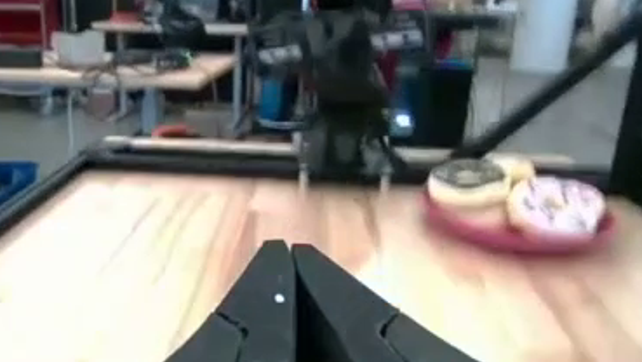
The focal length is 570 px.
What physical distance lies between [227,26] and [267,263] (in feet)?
11.859

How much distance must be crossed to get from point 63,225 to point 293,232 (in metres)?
0.249

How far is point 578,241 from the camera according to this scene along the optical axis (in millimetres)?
572

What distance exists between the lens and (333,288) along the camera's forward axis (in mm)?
85

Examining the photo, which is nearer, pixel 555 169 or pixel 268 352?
pixel 268 352

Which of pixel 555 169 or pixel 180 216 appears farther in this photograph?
pixel 555 169

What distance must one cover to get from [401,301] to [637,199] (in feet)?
1.398

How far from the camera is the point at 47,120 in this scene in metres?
3.777

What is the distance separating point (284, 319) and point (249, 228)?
537 mm

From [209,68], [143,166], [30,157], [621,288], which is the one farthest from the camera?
[30,157]

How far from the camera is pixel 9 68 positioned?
6.681 feet

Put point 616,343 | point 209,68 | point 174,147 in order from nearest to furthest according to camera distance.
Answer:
point 616,343
point 174,147
point 209,68

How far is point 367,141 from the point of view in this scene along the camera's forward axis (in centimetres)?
75.7

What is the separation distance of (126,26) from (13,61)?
1202 millimetres

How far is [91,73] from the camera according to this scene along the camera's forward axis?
1933 mm

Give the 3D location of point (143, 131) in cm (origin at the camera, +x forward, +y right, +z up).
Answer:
(234.3, -76.6, 21.3)

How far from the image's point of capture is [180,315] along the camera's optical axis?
43.8 centimetres

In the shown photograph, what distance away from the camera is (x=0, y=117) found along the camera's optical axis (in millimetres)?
3819

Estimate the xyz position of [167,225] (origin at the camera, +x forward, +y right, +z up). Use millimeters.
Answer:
(597, -167, -48)

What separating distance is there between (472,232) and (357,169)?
0.671 feet

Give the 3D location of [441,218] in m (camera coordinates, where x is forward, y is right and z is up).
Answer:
(0.612, 0.122, -0.039)

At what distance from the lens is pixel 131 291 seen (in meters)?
0.466

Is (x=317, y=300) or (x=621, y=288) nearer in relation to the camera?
(x=317, y=300)
